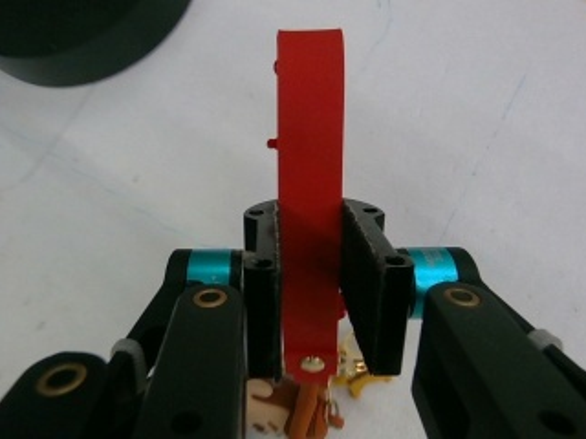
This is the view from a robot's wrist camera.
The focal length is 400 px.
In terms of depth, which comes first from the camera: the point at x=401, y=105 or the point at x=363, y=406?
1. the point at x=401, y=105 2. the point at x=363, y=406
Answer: 2. the point at x=363, y=406
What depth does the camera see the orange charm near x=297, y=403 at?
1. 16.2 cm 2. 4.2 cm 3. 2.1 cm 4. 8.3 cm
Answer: 1. 16.2 cm
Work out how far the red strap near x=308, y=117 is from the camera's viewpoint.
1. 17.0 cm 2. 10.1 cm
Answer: 2. 10.1 cm
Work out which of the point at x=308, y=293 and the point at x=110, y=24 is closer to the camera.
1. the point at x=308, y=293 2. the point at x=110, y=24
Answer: 1. the point at x=308, y=293
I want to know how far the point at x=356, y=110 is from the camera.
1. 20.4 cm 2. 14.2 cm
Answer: 1. 20.4 cm
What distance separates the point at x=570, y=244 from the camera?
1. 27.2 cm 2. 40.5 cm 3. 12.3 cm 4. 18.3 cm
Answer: 4. 18.3 cm
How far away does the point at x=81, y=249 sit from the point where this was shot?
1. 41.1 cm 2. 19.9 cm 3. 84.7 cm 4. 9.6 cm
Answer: 2. 19.9 cm
